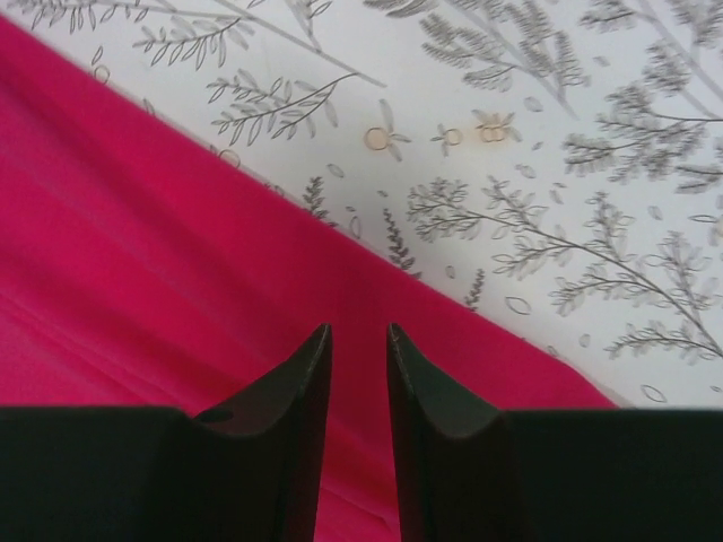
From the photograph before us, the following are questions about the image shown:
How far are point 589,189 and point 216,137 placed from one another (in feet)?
0.46

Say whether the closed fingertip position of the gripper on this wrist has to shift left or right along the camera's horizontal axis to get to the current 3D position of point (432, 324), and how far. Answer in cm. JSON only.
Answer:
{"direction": "right", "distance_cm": 2.9}

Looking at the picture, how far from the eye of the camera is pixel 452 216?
16.7 centimetres

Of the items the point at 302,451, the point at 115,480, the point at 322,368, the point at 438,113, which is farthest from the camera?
the point at 438,113

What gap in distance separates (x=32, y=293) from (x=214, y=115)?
9.9cm

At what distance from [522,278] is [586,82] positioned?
0.241 feet

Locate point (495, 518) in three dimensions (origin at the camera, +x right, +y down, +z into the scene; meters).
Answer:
(0.012, 0.022, 0.039)

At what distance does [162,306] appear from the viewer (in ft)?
0.56

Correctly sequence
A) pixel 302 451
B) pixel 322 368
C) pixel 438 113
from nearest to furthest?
pixel 302 451 < pixel 322 368 < pixel 438 113

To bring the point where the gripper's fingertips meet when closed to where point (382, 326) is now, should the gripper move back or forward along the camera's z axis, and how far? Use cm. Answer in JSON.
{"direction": "forward", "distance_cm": 2.3}

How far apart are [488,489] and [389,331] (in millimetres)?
97

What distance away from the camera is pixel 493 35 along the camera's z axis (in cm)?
15.5

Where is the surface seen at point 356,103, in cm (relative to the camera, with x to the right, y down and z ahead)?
(-0.2, -6.3, 16.1)

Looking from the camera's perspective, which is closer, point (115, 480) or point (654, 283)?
point (115, 480)

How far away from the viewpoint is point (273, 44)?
159 mm

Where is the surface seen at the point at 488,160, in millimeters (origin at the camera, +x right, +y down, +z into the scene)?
(47, -42, 163)

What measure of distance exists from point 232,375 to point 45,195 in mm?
99

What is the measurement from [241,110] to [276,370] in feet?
0.35

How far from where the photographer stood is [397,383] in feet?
0.34

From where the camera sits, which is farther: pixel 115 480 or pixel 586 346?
pixel 586 346

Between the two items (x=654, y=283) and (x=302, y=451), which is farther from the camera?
(x=654, y=283)

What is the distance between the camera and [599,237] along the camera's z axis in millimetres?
166

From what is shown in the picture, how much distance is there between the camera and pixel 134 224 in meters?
0.17

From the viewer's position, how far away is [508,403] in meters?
0.17

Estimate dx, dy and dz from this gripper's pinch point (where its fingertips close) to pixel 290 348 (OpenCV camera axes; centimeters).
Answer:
(-2.6, 0.9, 2.4)

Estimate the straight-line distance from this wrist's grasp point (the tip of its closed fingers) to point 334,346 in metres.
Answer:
0.03

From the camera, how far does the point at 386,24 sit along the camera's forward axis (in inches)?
6.14
